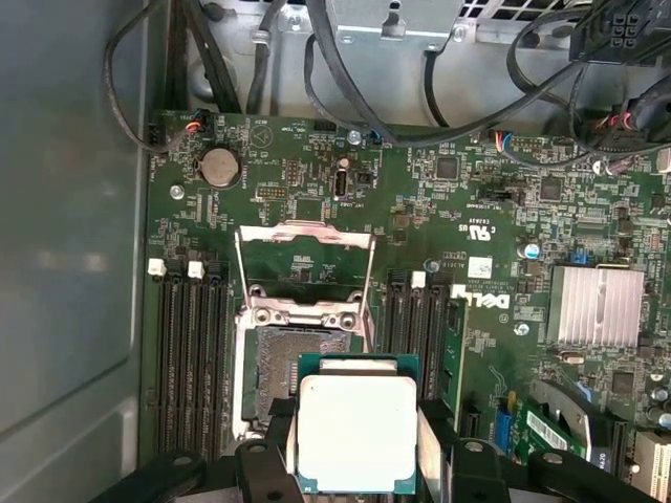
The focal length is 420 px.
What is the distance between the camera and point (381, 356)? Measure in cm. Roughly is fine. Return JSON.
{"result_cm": 15}
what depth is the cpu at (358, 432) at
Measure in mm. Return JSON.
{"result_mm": 144}
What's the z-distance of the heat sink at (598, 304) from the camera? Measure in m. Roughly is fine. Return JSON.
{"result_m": 0.22}
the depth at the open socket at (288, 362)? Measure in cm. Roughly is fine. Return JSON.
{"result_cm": 23}
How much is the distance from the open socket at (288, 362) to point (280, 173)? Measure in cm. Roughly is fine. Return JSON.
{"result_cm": 10}
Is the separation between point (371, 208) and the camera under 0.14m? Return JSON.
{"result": false}
